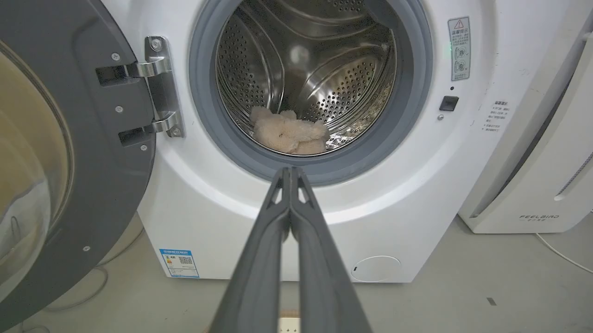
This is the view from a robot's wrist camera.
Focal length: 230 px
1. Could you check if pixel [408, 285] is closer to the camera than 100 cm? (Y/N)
Y.
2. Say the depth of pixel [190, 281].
Approximately 56.7 cm.
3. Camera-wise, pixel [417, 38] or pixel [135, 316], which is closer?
Pixel [417, 38].
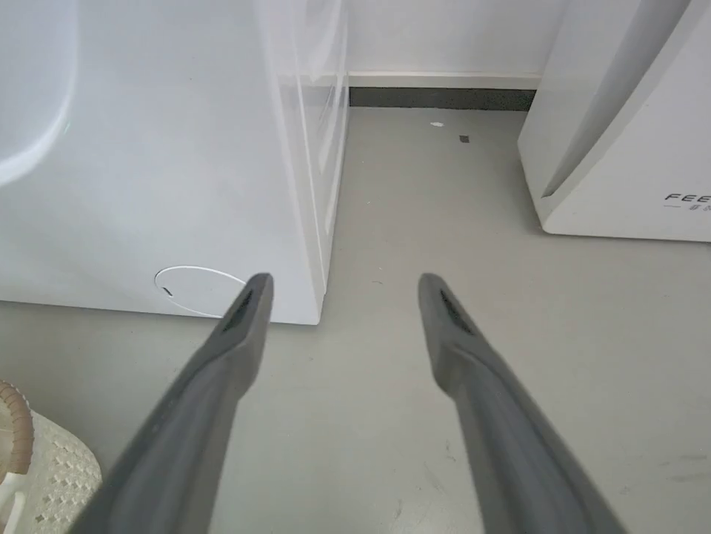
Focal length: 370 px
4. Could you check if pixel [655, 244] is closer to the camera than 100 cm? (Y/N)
Y.
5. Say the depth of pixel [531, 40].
Approximately 63.4 cm.
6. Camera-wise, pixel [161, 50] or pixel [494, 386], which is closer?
Pixel [494, 386].
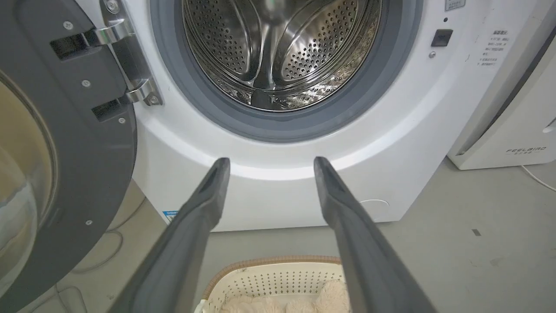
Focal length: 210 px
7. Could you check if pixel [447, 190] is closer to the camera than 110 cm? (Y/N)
Y.
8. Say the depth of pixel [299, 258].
Approximately 39.2 cm.
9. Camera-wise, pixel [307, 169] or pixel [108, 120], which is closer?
Pixel [108, 120].
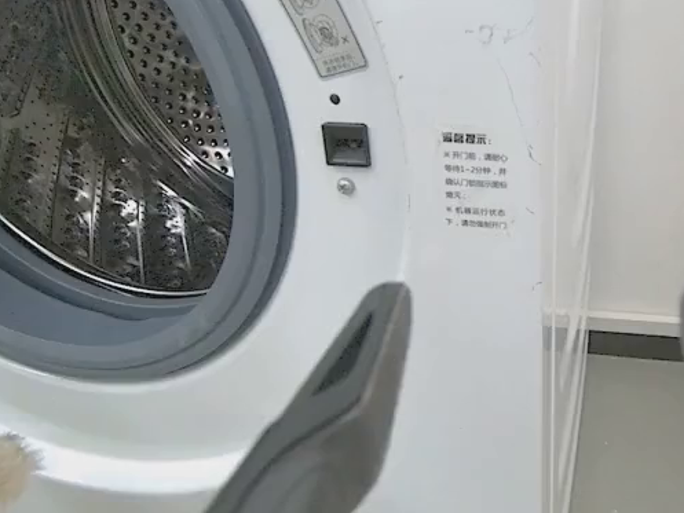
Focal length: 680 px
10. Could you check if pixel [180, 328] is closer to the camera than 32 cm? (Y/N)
N.
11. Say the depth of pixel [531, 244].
Approximately 30.9 cm.
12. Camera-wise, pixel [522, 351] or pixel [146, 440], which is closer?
Pixel [522, 351].
